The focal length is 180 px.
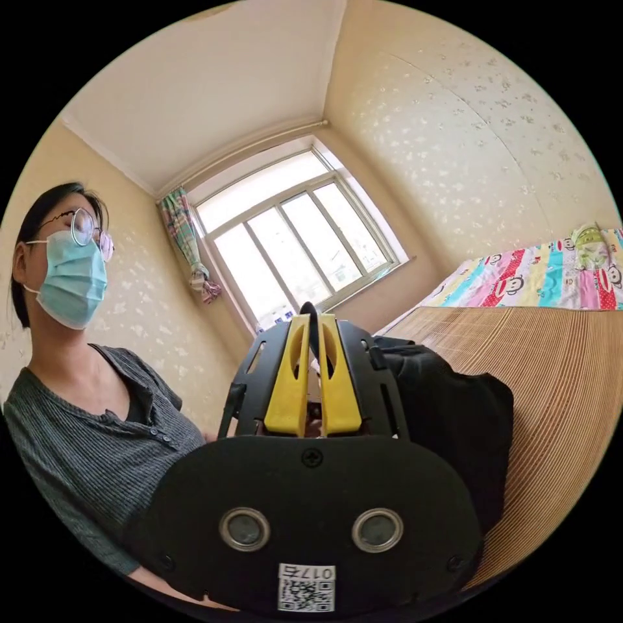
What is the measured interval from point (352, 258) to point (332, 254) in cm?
24.4

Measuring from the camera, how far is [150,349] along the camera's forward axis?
0.855 meters

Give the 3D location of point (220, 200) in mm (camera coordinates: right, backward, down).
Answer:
(-1216, -1957, -1581)

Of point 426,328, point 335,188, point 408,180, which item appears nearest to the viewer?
point 426,328

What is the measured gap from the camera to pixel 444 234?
4.823ft

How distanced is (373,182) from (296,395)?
2.520 m

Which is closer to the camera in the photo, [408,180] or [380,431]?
[380,431]

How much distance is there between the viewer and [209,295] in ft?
5.458

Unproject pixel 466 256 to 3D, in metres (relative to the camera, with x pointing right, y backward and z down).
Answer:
(1.563, -1.334, -0.622)

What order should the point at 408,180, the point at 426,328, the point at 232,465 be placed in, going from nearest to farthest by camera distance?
1. the point at 232,465
2. the point at 426,328
3. the point at 408,180

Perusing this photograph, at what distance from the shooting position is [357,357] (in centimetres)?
8.4

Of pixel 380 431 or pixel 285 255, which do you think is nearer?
pixel 380 431

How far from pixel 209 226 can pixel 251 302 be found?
1.204 m

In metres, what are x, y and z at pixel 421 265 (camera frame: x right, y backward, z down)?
(1.276, -1.799, -0.605)

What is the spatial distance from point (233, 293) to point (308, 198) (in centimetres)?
149.8

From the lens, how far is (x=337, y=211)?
2.036 metres

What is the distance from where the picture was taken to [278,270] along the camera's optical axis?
1995 mm

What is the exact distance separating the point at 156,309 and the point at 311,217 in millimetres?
1913

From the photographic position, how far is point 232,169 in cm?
175.4

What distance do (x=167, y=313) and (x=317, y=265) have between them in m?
1.581

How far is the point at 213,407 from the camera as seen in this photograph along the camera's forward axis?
3.779ft

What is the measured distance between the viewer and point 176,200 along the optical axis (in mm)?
1522

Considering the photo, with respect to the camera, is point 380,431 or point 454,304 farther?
point 454,304
